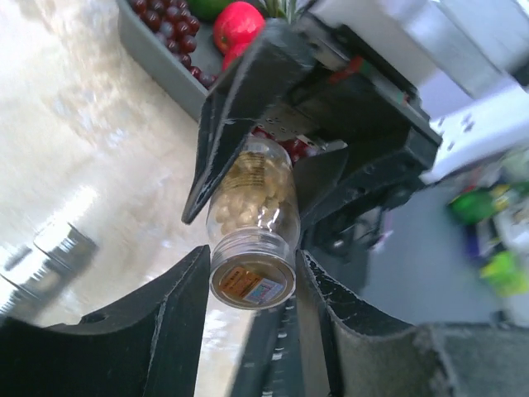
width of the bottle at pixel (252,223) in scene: 50 millimetres
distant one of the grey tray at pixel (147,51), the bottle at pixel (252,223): the grey tray
